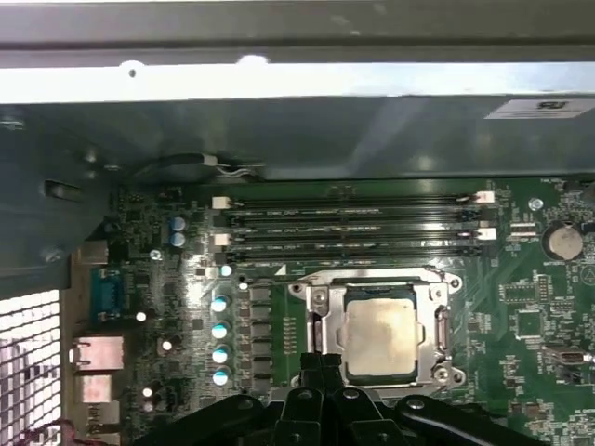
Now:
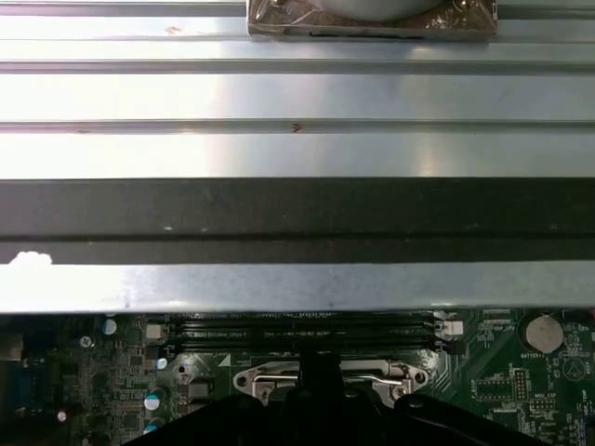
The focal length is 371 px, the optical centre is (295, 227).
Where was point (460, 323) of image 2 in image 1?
[493, 230]
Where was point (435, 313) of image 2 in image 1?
[471, 220]
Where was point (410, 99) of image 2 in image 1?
hidden
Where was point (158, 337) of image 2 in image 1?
[225, 245]
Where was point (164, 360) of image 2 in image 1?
[228, 268]
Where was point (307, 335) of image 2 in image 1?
[354, 247]
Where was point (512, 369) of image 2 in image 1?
[536, 275]
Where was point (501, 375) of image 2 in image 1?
[526, 281]
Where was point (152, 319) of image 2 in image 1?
[219, 230]
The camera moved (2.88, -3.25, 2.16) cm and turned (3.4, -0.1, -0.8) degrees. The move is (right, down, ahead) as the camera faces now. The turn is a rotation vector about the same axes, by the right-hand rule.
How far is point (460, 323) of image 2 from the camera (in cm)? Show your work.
Same point in image 1: (493, 230)
Lens distortion: small
Corrected for the turn = (493, 230) rotated by (-3.4, 0.1, 0.8) degrees = (494, 255)
Disparity in y = 255 - 323 = -68 px
Pixels from centre = 255 - 227 = 28 px
Depth = (focal length * move down - pixels from centre * move ahead) / disparity = (371 * (-3.25) - 28 * 2.16) / (-68) = (-1205.75 - 60.48) / (-68) = -1266.23 / (-68) = 18.6 cm
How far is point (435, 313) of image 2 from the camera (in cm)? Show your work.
Same point in image 1: (471, 220)
Lens distortion: small
Corrected for the turn = (471, 220) rotated by (-3.4, 0.1, 0.8) degrees = (472, 244)
Disparity in y = 244 - 313 = -69 px
Pixels from centre = 244 - 227 = 17 px
Depth = (focal length * move down - pixels from centre * move ahead) / disparity = (371 * (-3.25) - 17 * 2.16) / (-69) = (-1205.75 - 36.72) / (-69) = -1242.47 / (-69) = 18.0 cm
